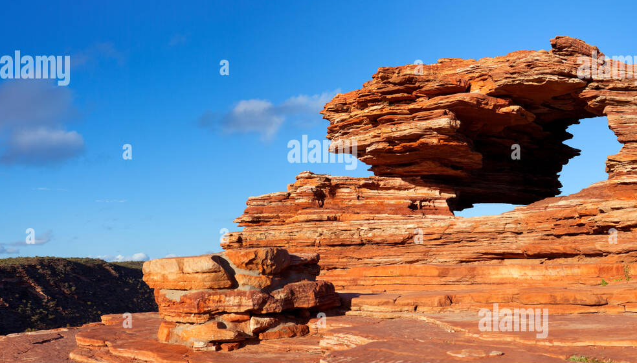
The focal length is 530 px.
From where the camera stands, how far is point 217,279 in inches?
474

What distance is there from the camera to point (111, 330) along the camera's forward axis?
1482 cm

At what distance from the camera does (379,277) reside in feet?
67.5

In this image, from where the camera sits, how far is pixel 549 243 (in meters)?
19.1

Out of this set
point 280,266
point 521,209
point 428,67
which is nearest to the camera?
point 280,266

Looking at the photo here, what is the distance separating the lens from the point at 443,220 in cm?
2277

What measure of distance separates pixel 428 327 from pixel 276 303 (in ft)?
11.5

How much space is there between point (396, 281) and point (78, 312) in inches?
1761

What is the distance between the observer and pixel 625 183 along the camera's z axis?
21531 millimetres

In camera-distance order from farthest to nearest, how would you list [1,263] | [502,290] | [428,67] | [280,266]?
[1,263], [428,67], [502,290], [280,266]

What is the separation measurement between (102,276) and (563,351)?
68299mm

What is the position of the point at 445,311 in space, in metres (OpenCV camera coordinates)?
(3.49, 3.58, 14.63)

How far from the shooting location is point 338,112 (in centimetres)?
2958

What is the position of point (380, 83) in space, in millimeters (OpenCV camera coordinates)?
(3226, -5020, 27395)

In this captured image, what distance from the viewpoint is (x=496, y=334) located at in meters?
10.3

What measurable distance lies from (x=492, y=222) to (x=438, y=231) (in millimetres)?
2206

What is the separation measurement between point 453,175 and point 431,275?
9.27 m

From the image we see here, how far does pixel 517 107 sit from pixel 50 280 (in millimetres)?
54436

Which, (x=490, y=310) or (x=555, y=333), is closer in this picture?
(x=555, y=333)

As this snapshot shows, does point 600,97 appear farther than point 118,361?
Yes

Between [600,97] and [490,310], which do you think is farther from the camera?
[600,97]

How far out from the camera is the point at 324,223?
2459 centimetres

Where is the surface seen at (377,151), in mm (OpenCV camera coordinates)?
(2993, -1517, 26794)
